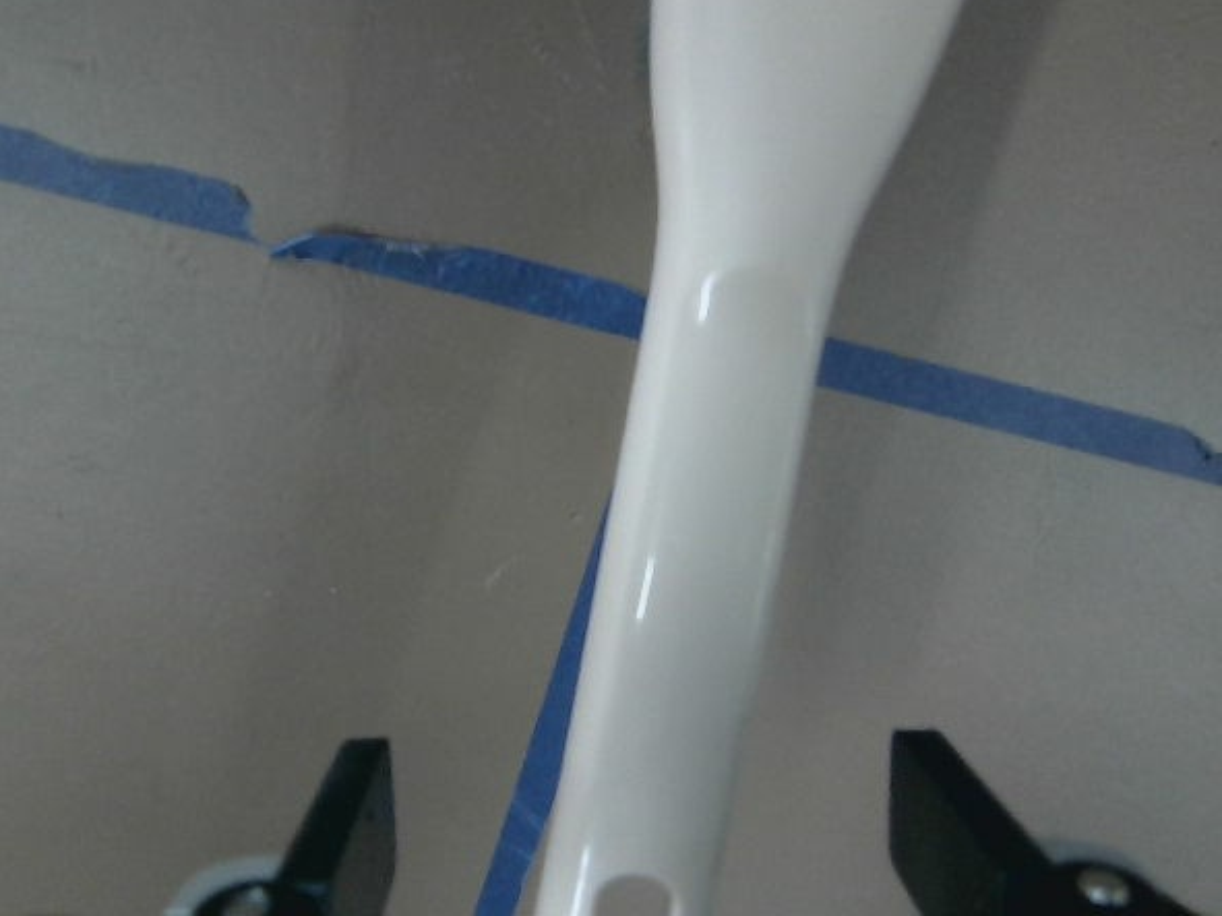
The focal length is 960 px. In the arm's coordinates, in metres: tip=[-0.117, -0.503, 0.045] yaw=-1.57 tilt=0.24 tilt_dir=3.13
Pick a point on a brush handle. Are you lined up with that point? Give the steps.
Brush handle: at (797, 32)
Going straight down, the gripper lands at: (636, 768)
Gap right in the picture ≈ 0.018 m
Gap up in the picture ≈ 0.113 m
Picture right, in the arm's axes = (cos(yaw), sin(yaw)) = (cos(-1.57), sin(-1.57)) = (0.001, -1.000)
Picture up, in the arm's axes = (-sin(yaw), cos(yaw)) = (1.000, 0.001)
Move = gap right × picture right + gap up × picture up = 0.018 × (0.001, -1.000) + 0.113 × (1.000, 0.001) = (0.113, -0.018) m
New position = tip + move = (-0.117, -0.503) + (0.113, -0.018) = (-0.004, -0.521) m
Distance to move = √(0.113² + (-0.018)²) = 0.114 m
Lined up (within 0.02 m)? 0.114 ≥ 0.02, so no
